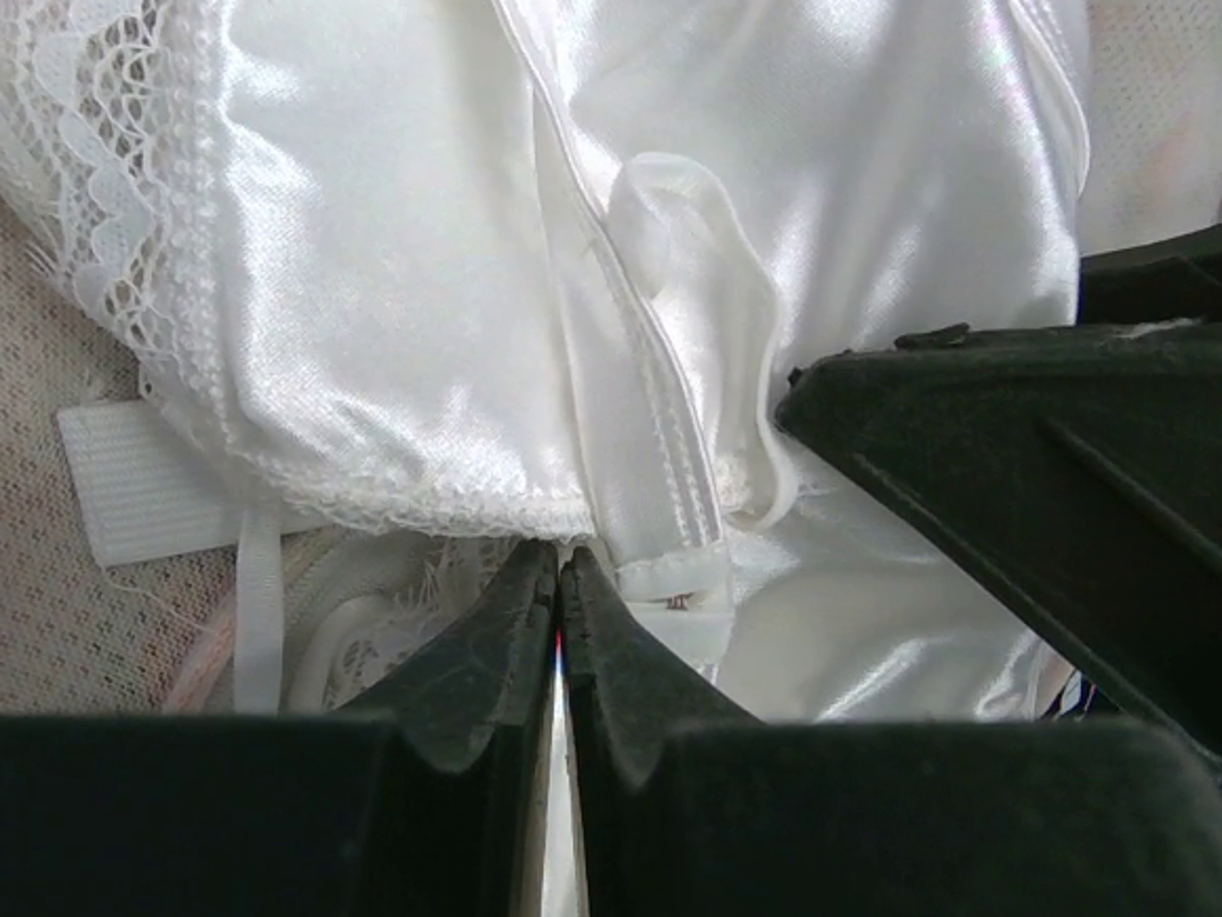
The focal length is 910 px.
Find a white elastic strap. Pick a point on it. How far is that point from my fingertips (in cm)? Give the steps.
Where the fingertips would meet: at (554, 558), depth ≈ 14.9 cm
White elastic strap: at (161, 509), depth ≈ 12.7 cm
Forward = object depth - fingertip depth = 12.7 - 14.9 = -2.2 cm
Right of the fingertips ≈ -5.5 cm
Down from the fingertips ≈ -0.9 cm
Total distance = √(forward² + right² + down²) = √((-2.2)² + (-5.5)² + (-0.9)²) = 6.0 cm
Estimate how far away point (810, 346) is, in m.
0.143
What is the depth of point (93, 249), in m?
0.112
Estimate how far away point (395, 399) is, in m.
0.123
